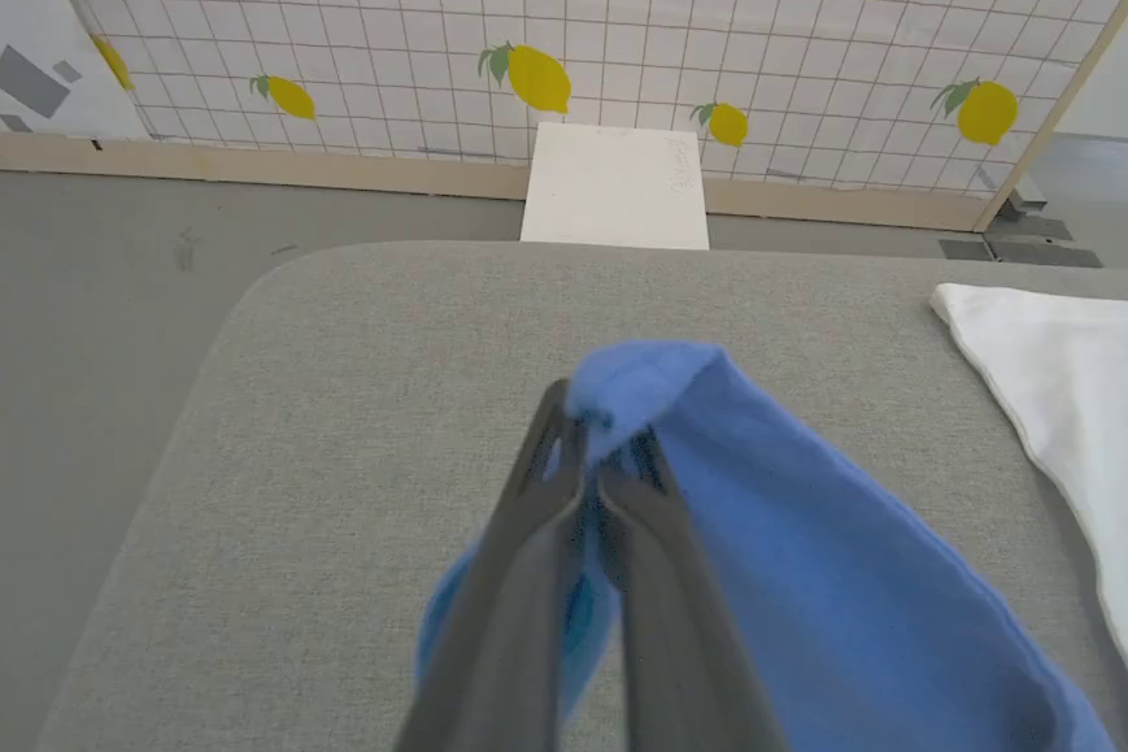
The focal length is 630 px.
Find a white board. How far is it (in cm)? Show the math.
Pixel: (614, 195)
Edge pixels: (530, 181), (702, 190)
Apparent span = sqrt((702 - 530)^2 + (190 - 181)^2) = 172 px
True span: about 22.0 cm
Distance = focal length * true span / apparent span = 630 * 22.0 / 172 = 80.6 cm
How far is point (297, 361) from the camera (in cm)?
37.2
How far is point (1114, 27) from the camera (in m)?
0.73
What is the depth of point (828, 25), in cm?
75.2
